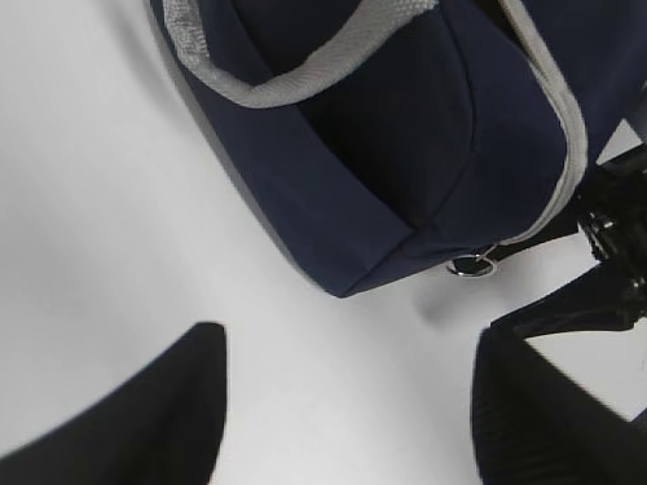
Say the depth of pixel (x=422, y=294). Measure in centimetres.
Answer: Around 41.1 cm.
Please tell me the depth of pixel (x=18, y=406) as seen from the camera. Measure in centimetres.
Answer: It's roughly 34.7 cm from the lens.
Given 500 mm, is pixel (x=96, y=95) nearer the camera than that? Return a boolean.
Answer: True
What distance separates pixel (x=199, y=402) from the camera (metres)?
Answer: Around 0.103 m.
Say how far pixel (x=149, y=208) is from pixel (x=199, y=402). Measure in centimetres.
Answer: They're about 28.2 cm apart.
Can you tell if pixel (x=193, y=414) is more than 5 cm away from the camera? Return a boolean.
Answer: True
